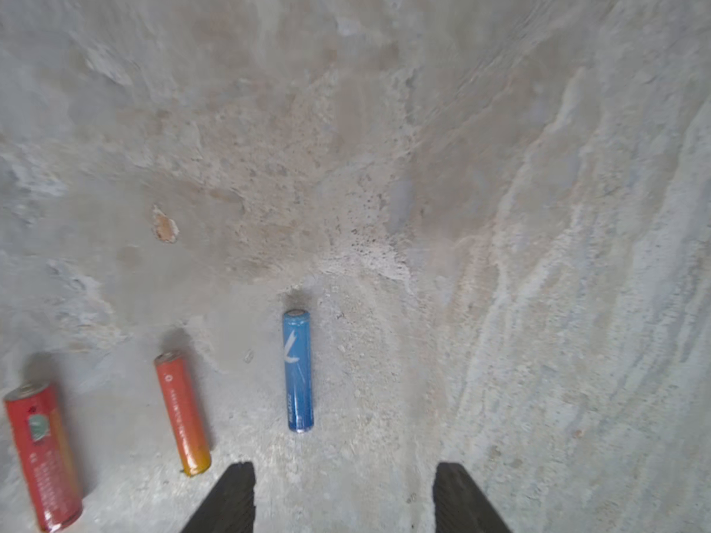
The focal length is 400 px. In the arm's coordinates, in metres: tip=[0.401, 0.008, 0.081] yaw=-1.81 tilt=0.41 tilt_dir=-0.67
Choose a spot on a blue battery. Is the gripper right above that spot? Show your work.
Blue battery: at (296, 319)
Going straight down, the gripper lands at: (316, 371)
Offset right in the picture ≈ -0.008 m
Offset up in the picture ≈ 0.022 m
Picture right, in the arm's axes = (cos(yaw), sin(yaw)) = (cos(-1.81), sin(-1.81)) = (-0.237, -0.972)
Picture up, in the arm's axes = (-sin(yaw), cos(yaw)) = (0.972, -0.237)
Move = offset right · picture right + offset up · picture up = -0.008 · (-0.237, -0.972) + 0.022 · (0.972, -0.237) = (0.023, 0.003) m
Goal = tip + move = (0.401, 0.008) + (0.023, 0.003) = (0.424, 0.011) m
Distance to move = √(0.023² + 0.003²) = 0.023 m
Lined up (within 0.02 m)? 0.023 ≥ 0.02, so no
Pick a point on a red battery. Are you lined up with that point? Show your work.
Red battery: at (33, 403)
Going straight down, the gripper lands at: (316, 371)
Offset right in the picture ≈ -0.097 m
Offset up in the picture ≈ 0.000 m
Picture right, in the arm's axes = (cos(yaw), sin(yaw)) = (cos(-1.81), sin(-1.81)) = (-0.237, -0.972)
Picture up, in the arm's axes = (-sin(yaw), cos(yaw)) = (0.972, -0.237)
Move = offset right · picture right + offset up · picture up = -0.097 · (-0.237, -0.972) + 0.000 · (0.972, -0.237) = (0.023, 0.094) m
Goal = tip + move = (0.401, 0.008) + (0.023, 0.094) = (0.424, 0.102) m
Distance to move = √(0.023² + 0.094²) = 0.097 m
Lined up (within 0.02 m)? 0.097 ≥ 0.02, so no
